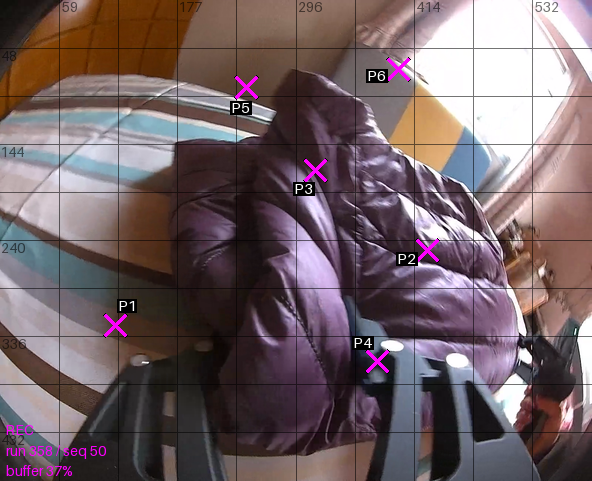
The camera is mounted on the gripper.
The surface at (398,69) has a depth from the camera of 29 inches.
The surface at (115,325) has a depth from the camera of 3 inches.
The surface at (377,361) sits 3 inches from the camera.
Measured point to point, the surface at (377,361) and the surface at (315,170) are 4 inches apart.
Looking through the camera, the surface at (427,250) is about 6 inches away.
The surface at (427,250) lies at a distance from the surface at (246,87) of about 53 inches.
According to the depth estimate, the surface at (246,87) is 42 inches from the camera.
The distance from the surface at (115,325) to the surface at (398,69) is 48 inches.
